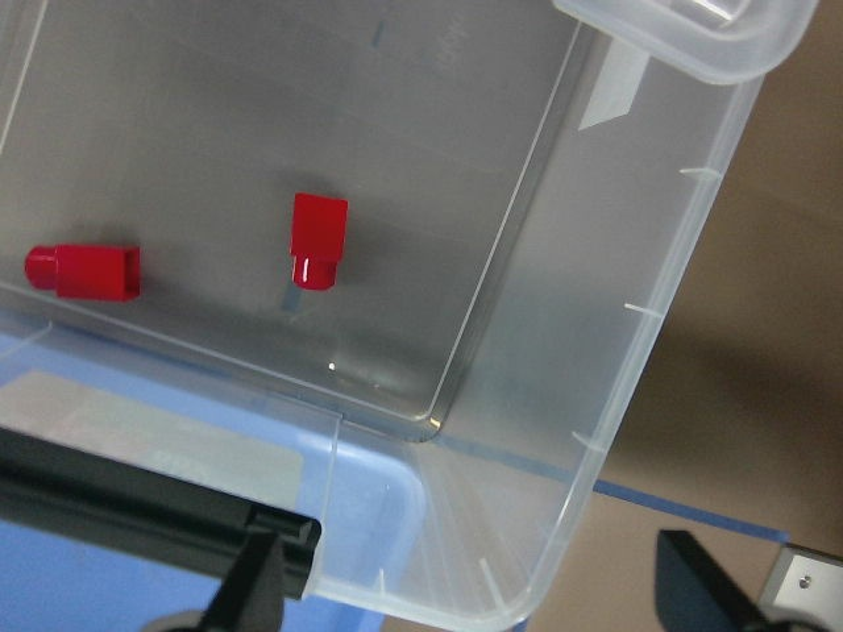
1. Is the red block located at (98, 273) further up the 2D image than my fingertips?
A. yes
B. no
A
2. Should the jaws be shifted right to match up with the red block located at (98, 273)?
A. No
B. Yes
A
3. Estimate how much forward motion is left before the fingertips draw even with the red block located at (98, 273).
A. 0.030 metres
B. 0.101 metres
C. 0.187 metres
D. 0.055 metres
C
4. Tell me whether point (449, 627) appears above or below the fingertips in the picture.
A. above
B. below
B
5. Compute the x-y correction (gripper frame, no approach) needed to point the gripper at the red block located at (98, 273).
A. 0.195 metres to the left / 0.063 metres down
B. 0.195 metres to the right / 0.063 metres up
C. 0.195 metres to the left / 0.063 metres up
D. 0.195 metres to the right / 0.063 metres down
C
